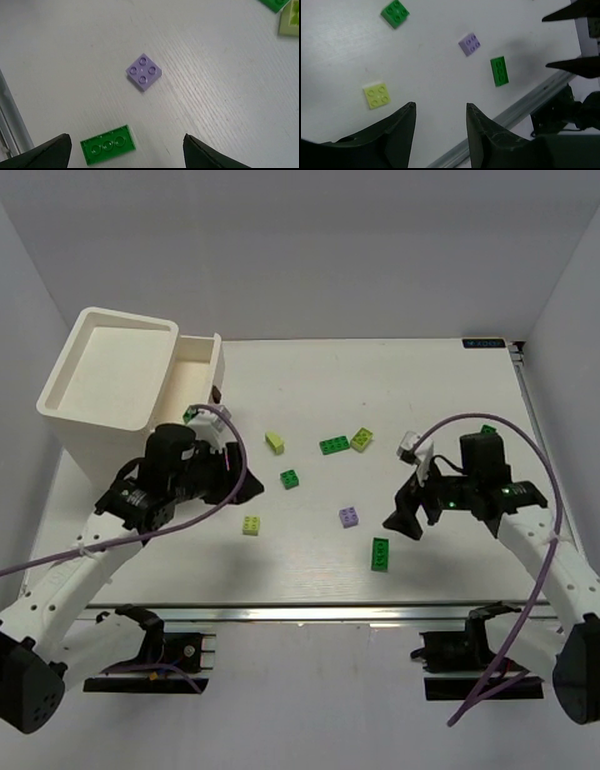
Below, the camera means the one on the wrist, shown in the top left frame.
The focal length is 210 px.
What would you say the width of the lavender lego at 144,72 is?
~3.4 cm

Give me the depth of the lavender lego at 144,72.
~25.4 cm

